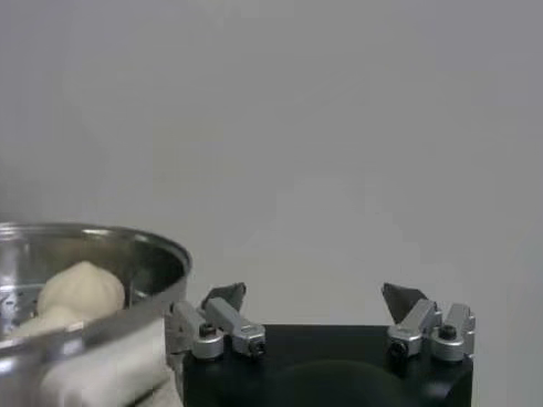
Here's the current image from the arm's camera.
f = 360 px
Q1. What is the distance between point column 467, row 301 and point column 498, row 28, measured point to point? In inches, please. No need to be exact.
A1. 13 in

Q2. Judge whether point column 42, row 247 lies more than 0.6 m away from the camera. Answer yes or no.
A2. No.

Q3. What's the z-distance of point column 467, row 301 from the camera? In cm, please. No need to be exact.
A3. Somewhere near 43 cm.

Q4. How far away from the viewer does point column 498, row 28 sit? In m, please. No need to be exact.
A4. It's roughly 0.40 m from the lens.

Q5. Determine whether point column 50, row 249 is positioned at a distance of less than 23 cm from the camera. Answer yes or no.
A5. No.

